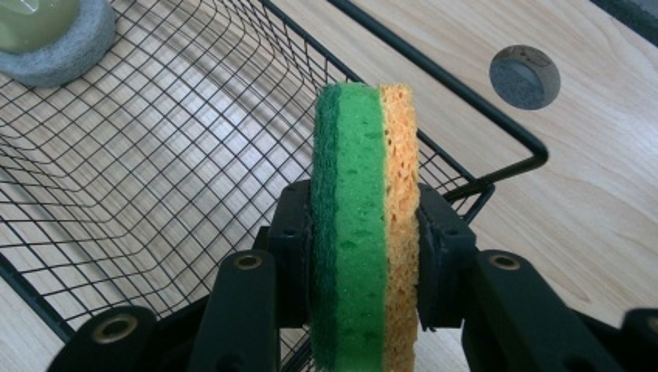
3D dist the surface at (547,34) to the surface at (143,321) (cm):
29.1
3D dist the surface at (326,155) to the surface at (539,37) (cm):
23.7
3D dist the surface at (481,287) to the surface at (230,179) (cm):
17.0
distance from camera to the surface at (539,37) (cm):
23.7
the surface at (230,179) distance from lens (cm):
20.8
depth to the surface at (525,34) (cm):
23.7
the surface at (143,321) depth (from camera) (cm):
5.9
